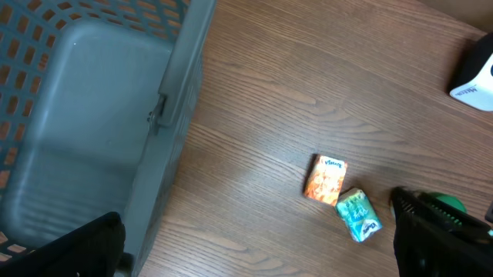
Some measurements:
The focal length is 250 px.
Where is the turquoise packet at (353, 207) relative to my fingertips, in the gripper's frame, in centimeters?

The gripper should go 17.4 cm right, 20.9 cm down and 24.9 cm forward.

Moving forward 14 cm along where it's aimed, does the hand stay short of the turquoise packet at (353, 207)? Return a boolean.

true

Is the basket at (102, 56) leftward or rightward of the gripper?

left

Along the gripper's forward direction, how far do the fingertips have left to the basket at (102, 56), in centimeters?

35.4 cm.

